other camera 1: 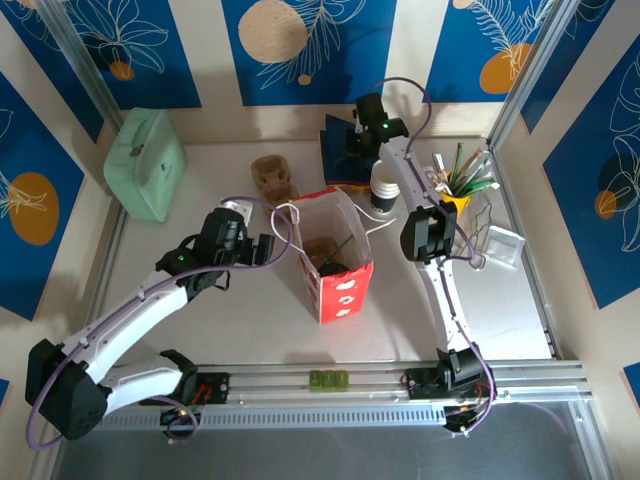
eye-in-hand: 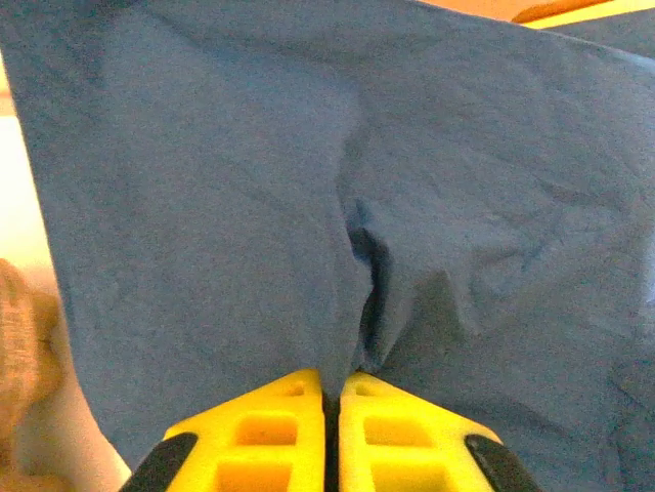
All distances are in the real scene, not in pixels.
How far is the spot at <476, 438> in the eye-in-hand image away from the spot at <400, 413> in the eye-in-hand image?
Taking depth into account, the spot at <476, 438> in the eye-in-hand image and the spot at <400, 413> in the eye-in-hand image are 0.5 inches apart.
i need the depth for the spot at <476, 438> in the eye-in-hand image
The z-distance from the camera to the spot at <476, 438> in the eye-in-hand image is 2.5 inches.
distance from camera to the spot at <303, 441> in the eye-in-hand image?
The z-distance from the camera to the spot at <303, 441> in the eye-in-hand image is 2.5 inches.
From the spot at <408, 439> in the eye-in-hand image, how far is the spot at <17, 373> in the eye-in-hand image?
In the real scene, the spot at <408, 439> in the eye-in-hand image and the spot at <17, 373> in the eye-in-hand image are separated by 8.5 inches, point to point.
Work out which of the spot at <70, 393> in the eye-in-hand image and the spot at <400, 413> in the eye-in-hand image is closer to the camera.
Out of the spot at <70, 393> in the eye-in-hand image and the spot at <400, 413> in the eye-in-hand image, closest to the camera is the spot at <400, 413> in the eye-in-hand image.
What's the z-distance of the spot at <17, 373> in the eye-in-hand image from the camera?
The z-distance from the camera to the spot at <17, 373> in the eye-in-hand image is 7.9 inches.
